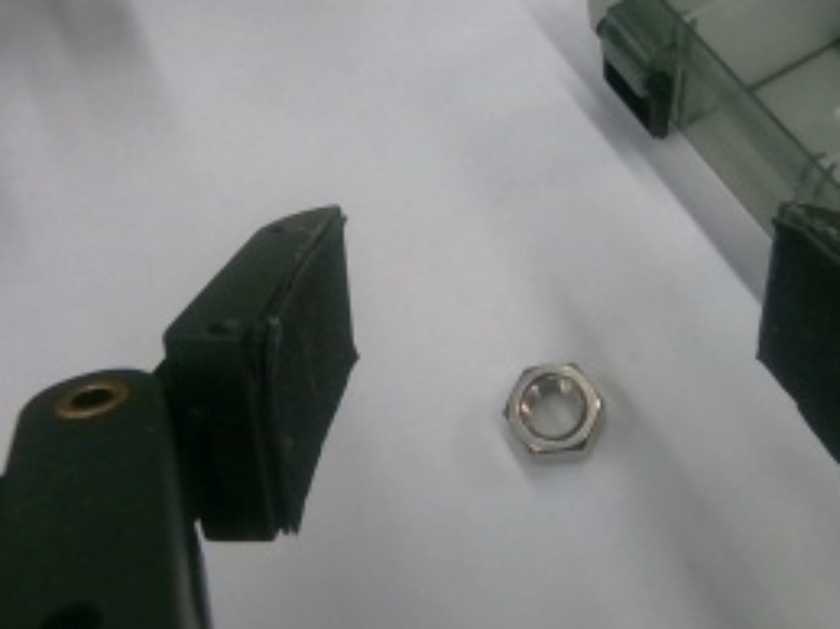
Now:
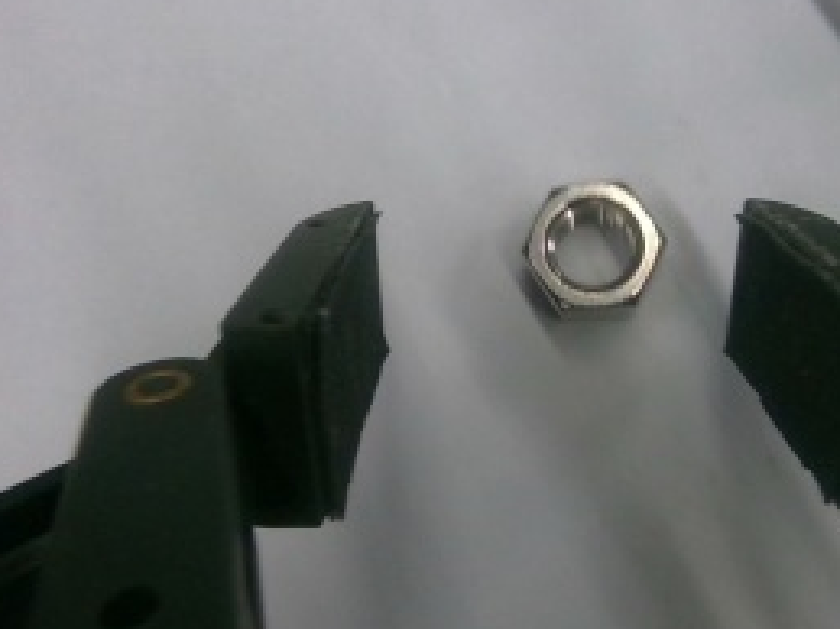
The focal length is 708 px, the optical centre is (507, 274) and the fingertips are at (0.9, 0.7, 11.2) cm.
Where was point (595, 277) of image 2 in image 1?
[556, 429]
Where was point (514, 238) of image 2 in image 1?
[498, 405]
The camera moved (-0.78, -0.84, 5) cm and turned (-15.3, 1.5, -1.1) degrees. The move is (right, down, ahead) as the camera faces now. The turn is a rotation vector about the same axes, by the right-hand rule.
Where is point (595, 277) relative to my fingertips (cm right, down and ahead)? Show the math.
In image 1: (556, 429)
Lens distortion: small
With the camera's turn undone = (556, 429) rotated by (15.3, -1.5, 1.1) degrees = (535, 238)
Parallax in x = 535 - 595 = -60 px
Pixels from centre = 535 - 507 = 28 px
Depth = (focal length * move right - pixels from centre * move ahead) / parallax = (708 * (-0.78) - 28 * 5) / (-60) = (-552.24 - 140) / (-60) = -692.24 / (-60) = 11.5 cm
Right of the camera = (x - centre x) * depth / focal length = (595 - 507) * 11.5 / 708 = 1.4 cm
Down from the camera = (y - centre y) * depth / focal length = (277 - 274) * 11.5 / 708 = 0.0 cm
Offset = (right, down, depth) - fingertips = (1.4, 0.0, 11.5) - (0.9, 0.7, 11.2) = (0.5, -0.7, 0.3) cm
Between the fingers? yes
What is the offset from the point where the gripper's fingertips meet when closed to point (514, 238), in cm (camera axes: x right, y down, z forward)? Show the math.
In image 1: (498, 405)
Lens distortion: small
With the camera's turn undone = (498, 405) rotated by (15.3, -1.5, 1.1) degrees = (479, 214)
Parallax in x = 479 - 514 = -35 px
Pixels from centre = 479 - 507 = -28 px
Depth = (focal length * move right - pixels from centre * move ahead) / parallax = (708 * (-0.78) - (-28) * 5) / (-35) = (-552.24 - (-140)) / (-35) = -412.24 / (-35) = 11.8 cm
Right of the camera = (x - centre x) * depth / focal length = (514 - 507) * 11.8 / 708 = 0.1 cm
Down from the camera = (y - centre y) * depth / focal length = (238 - 274) * 11.8 / 708 = -0.6 cm
Offset = (right, down, depth) - fingertips = (0.1, -0.6, 11.8) - (0.9, 0.7, 11.2) = (-0.8, -1.3, 0.6) cm
Between the fingers? maybe
